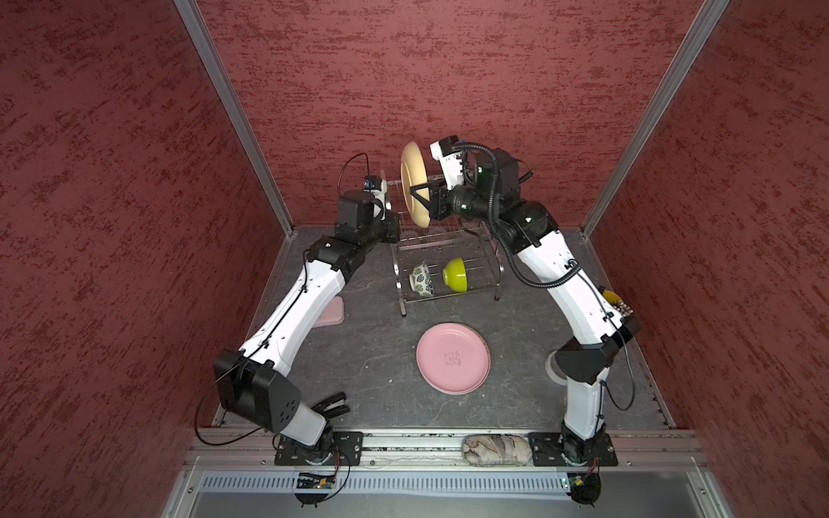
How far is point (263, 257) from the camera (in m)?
1.085
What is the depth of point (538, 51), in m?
0.782
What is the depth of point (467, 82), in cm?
83.6
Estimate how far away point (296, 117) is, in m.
0.922
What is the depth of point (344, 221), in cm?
57.1
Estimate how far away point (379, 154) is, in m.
1.008
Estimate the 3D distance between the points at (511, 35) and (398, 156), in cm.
44.6
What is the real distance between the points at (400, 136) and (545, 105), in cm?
42.9
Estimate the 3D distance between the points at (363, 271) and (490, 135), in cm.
61.1
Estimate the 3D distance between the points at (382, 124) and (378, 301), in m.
0.549
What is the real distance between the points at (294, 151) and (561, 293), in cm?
91.1
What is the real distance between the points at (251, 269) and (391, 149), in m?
0.605
